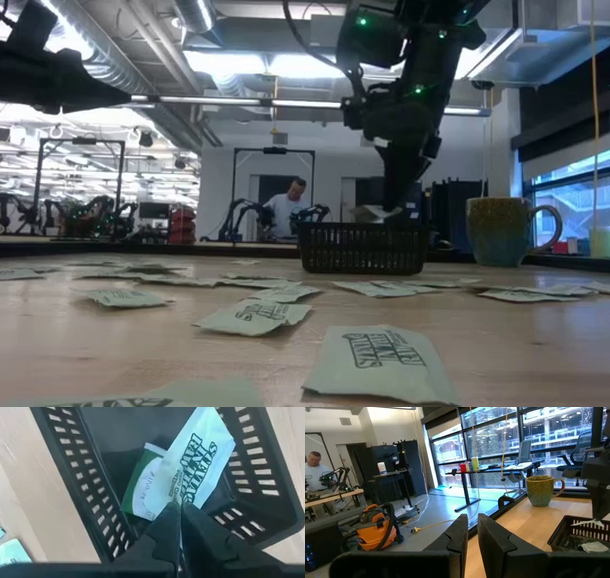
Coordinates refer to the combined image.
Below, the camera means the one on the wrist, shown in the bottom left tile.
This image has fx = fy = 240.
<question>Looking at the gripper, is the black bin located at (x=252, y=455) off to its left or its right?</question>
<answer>right</answer>
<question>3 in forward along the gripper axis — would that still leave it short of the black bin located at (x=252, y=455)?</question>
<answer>no</answer>
